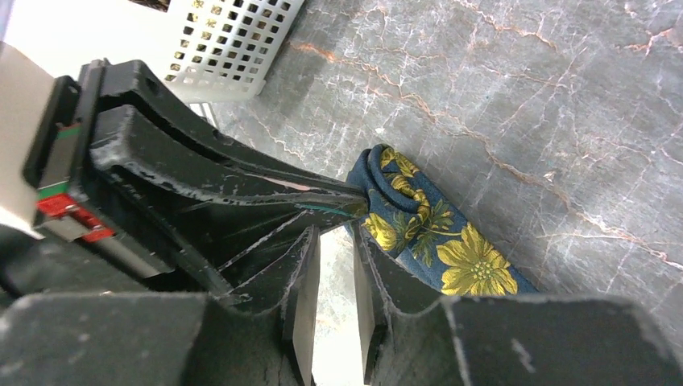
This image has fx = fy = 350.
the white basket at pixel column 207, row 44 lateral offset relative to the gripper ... Left: 0.099 m
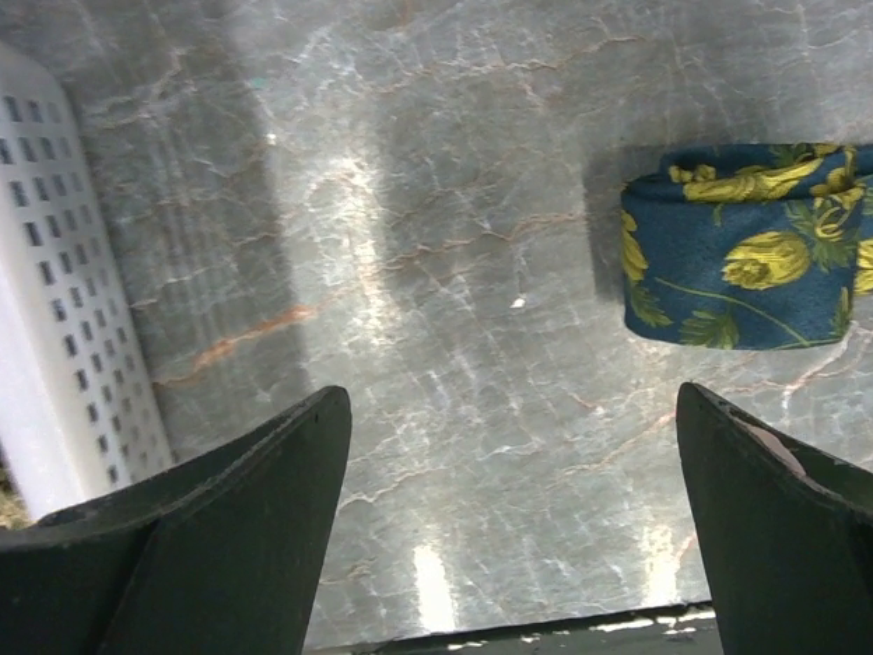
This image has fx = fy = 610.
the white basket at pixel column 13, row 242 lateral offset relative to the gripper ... Left: 0.097 m
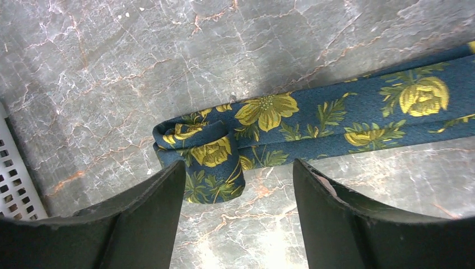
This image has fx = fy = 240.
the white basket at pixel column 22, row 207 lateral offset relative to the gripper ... Left: 0.217 m
